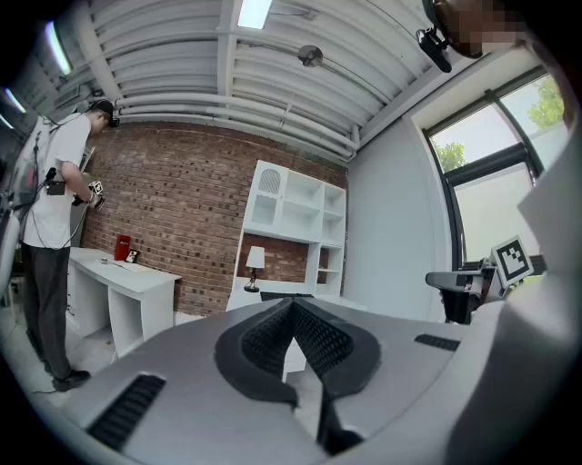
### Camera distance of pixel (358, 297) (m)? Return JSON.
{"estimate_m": 1.44}

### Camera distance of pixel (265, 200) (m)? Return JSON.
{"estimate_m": 1.17}

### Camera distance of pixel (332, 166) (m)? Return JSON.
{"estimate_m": 1.90}

